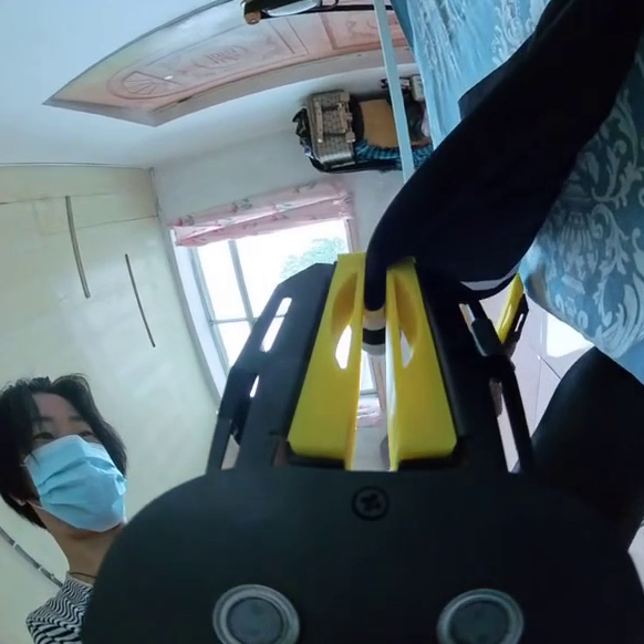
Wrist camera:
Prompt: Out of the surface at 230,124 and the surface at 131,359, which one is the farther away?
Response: The surface at 131,359

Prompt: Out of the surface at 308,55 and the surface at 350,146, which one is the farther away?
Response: The surface at 350,146

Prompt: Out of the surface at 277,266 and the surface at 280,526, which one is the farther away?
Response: The surface at 277,266

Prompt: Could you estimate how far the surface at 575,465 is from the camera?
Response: 0.24 meters

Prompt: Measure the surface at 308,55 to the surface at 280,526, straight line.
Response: 2.24 meters

